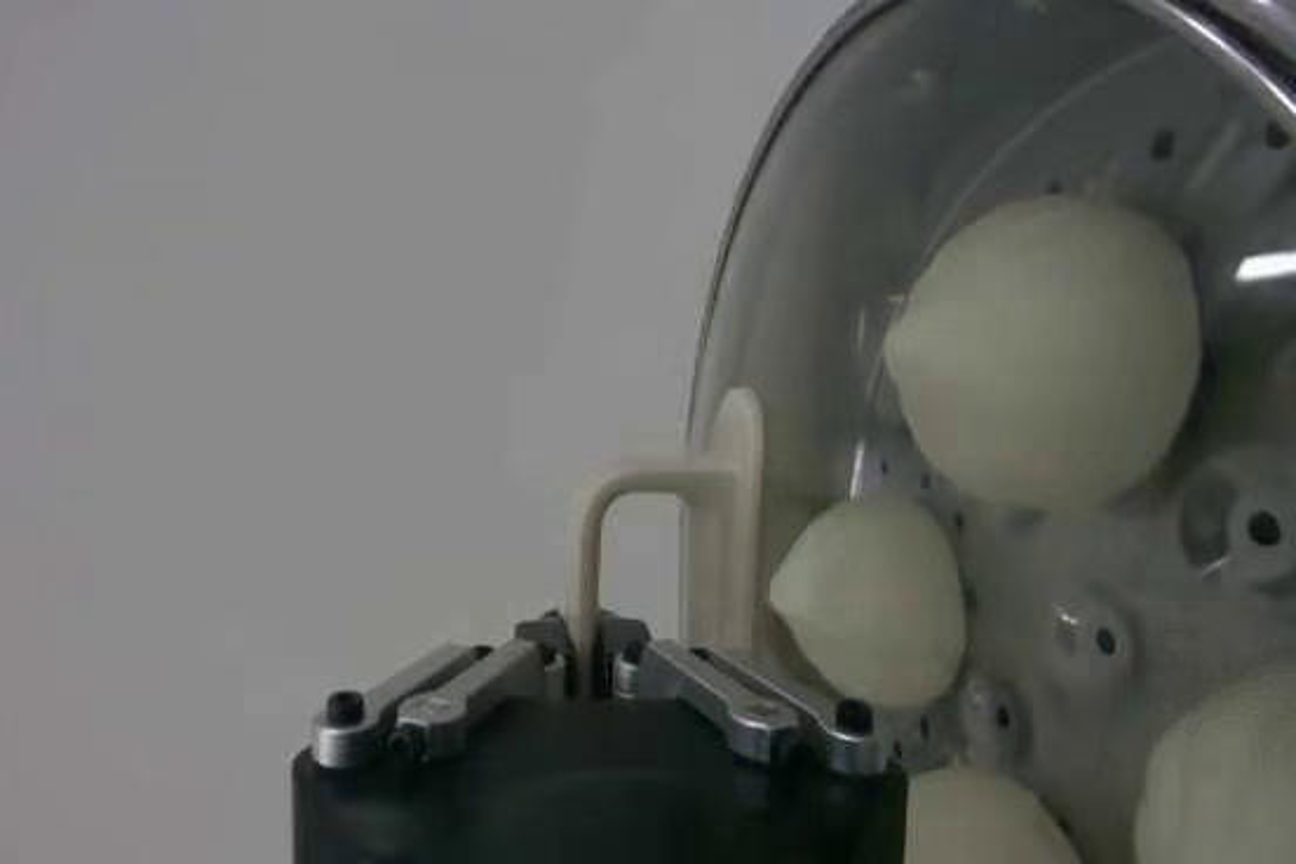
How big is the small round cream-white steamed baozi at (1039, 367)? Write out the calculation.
True size ≈ 7.5 cm
Edge pixels: (967, 492), (1132, 210)
Apparent size = √((1132 - 967)² + (492 - 210)²) = 327 px
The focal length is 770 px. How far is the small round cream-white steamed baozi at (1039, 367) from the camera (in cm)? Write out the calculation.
Depth = focal length × true size / apparent size = 770 × 7.5 / 327 = 17.7 cm
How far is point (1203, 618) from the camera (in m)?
0.17
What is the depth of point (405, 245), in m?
0.50
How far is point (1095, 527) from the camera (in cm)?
20.5
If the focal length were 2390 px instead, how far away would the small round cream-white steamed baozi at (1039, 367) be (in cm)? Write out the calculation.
Depth = focal length × true size / apparent size = 2390 × 7.5 / 327 = 54.8 cm
